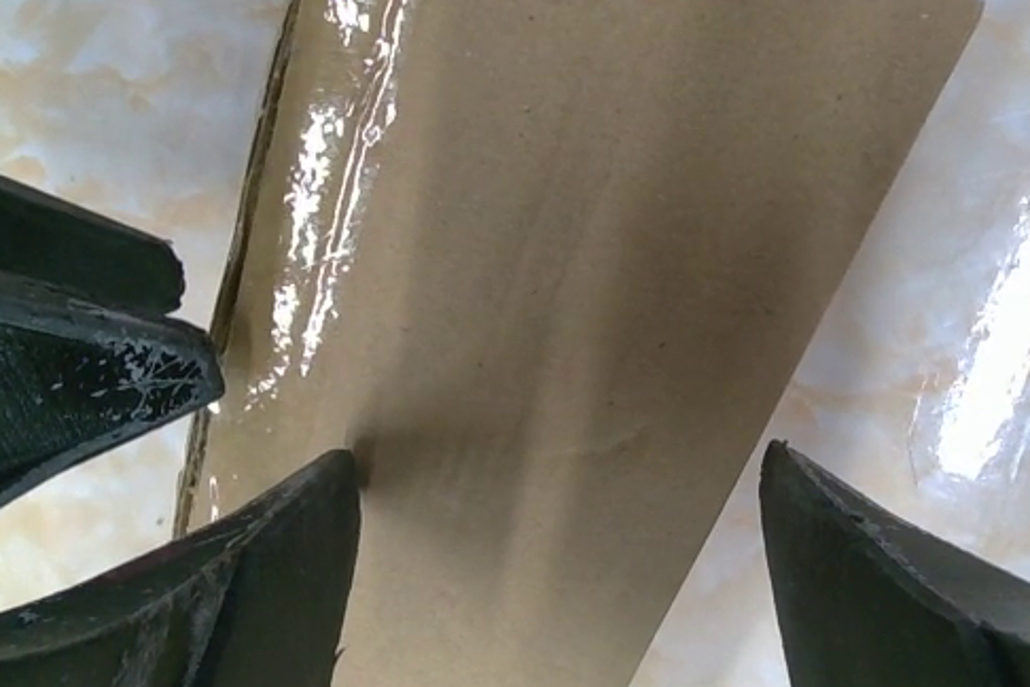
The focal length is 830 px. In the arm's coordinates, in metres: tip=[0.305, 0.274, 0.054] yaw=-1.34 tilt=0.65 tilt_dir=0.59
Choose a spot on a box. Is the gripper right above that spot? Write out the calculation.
Box: at (594, 117)
Spot straight below the gripper: (566, 465)
Gap right in the picture: about 0.007 m
Gap up in the picture: about 0.060 m
Picture right, in the arm's axes = (cos(yaw), sin(yaw)) = (cos(-1.34), sin(-1.34)) = (0.229, -0.973)
Picture up, in the arm's axes = (-sin(yaw), cos(yaw)) = (0.973, 0.229)
Move = gap right * picture right + gap up * picture up = 0.007 * (0.229, -0.973) + 0.060 * (0.973, 0.229) = (0.060, 0.007) m
New position = tip + move = (0.305, 0.274) + (0.060, 0.007) = (0.365, 0.281) m
Distance to move = sqrt(0.060^2 + 0.007^2) = 0.060 m
Lined up (within 0.02 m)? 0.060 >= 0.02, so no
